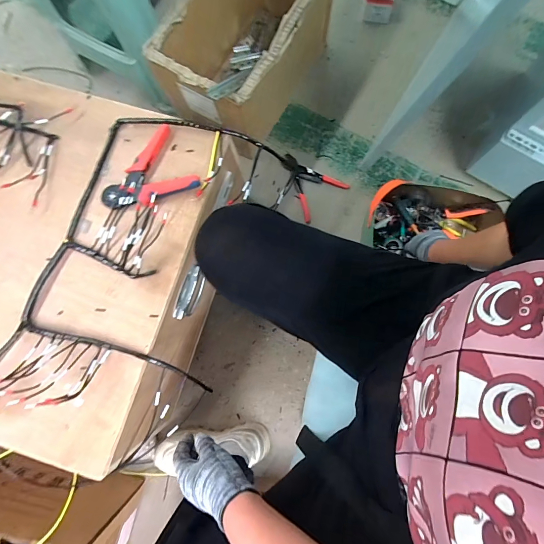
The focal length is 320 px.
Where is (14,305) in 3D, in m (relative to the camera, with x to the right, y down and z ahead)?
(-0.419, 0.053, 0.556)

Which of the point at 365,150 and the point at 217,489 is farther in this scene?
the point at 365,150

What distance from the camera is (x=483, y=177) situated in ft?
2.645

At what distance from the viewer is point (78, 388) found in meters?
0.485

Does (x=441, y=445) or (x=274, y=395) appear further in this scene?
(x=274, y=395)

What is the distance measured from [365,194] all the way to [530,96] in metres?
0.539

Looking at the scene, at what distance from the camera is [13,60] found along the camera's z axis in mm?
978

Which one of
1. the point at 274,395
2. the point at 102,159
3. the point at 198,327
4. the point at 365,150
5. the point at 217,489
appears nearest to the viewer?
the point at 217,489

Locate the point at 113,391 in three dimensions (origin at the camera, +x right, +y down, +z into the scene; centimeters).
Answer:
(-24.9, 18.8, 53.4)

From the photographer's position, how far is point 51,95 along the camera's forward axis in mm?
613

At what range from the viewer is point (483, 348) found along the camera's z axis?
0.670 ft

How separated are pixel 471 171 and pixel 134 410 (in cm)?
94.9

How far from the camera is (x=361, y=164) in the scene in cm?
86.9

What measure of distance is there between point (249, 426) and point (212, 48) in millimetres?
962

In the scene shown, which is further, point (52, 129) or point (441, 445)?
point (52, 129)

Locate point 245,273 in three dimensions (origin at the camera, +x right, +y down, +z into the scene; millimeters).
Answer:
(-31, 1, 400)

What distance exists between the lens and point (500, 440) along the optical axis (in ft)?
0.576

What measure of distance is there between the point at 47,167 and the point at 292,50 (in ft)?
1.787

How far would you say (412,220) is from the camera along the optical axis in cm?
79.7

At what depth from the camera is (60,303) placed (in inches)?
21.88

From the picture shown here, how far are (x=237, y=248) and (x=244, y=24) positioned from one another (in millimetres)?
830

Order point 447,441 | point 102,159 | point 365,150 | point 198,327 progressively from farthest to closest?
point 365,150 → point 198,327 → point 102,159 → point 447,441
